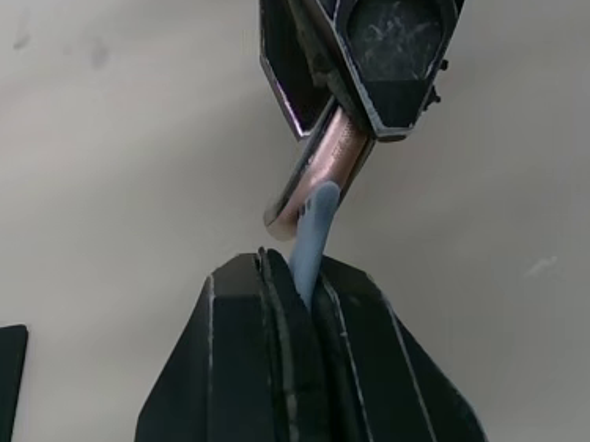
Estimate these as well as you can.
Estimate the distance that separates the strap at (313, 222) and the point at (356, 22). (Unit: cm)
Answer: about 2.7 centimetres
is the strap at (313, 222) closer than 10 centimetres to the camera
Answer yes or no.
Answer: yes
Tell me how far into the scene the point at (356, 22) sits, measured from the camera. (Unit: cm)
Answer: about 8.3 centimetres
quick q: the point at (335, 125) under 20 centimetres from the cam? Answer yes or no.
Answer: yes
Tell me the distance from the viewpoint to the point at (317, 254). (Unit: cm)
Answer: about 8.3 centimetres
